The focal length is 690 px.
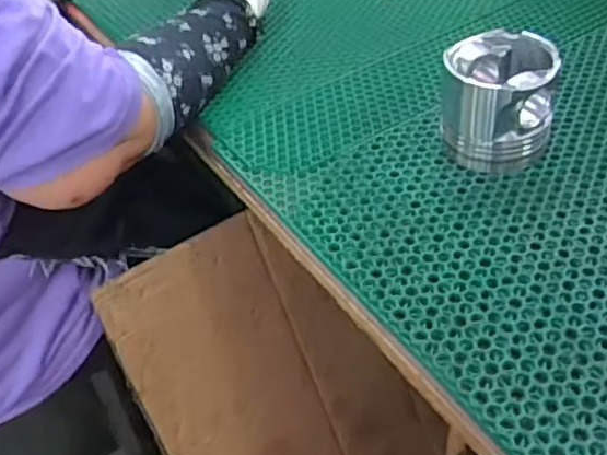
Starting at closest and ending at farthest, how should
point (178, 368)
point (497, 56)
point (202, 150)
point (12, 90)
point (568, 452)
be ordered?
point (568, 452) → point (12, 90) → point (497, 56) → point (202, 150) → point (178, 368)

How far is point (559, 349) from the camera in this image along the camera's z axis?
459 millimetres

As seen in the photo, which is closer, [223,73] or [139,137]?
[139,137]

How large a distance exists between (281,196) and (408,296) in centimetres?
15.4

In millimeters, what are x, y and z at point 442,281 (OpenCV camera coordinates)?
(104, 40, 511)

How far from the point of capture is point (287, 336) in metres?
0.899

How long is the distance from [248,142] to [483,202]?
0.745 ft

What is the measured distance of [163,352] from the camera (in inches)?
32.28

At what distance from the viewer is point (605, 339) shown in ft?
1.510

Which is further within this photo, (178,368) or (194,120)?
(178,368)

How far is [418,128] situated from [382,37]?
167 mm

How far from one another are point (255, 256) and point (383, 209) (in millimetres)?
318

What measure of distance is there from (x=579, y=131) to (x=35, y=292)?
0.572 m

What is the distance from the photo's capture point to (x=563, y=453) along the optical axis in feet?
1.338

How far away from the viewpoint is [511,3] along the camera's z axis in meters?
0.785

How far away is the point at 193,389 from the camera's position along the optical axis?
856mm

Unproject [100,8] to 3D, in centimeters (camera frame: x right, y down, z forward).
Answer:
(-26.9, -29.1, 90.4)

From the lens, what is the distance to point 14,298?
728mm

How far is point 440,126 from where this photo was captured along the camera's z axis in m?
0.629

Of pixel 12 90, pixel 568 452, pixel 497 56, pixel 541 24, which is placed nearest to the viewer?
pixel 568 452

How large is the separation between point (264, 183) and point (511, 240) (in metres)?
0.219

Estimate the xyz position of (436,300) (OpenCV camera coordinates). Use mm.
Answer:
(97, 52, 499)
